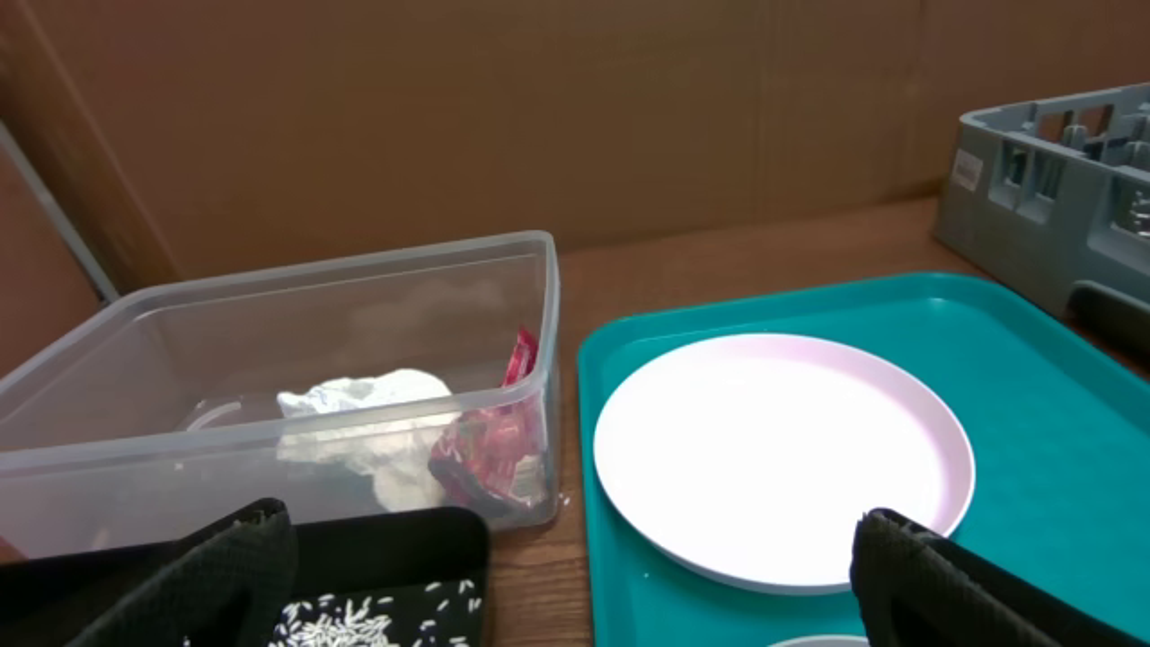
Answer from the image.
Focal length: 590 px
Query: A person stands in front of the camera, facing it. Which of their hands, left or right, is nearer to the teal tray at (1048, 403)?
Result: left
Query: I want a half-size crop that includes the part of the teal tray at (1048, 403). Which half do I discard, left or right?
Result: left
